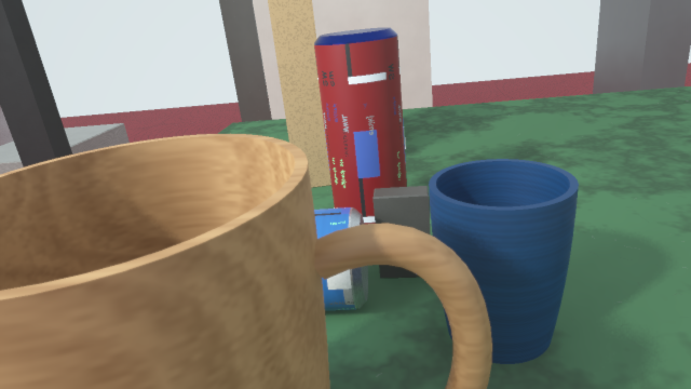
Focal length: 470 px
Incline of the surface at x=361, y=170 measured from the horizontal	90 degrees
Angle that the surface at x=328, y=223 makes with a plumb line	71 degrees
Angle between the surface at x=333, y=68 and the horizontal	90 degrees
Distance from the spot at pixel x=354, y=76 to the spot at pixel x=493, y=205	11 cm
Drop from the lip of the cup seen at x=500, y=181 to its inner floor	7 cm
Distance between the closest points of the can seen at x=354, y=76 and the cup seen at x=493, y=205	8 cm
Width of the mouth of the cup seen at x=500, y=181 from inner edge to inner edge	5 cm
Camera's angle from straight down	69 degrees
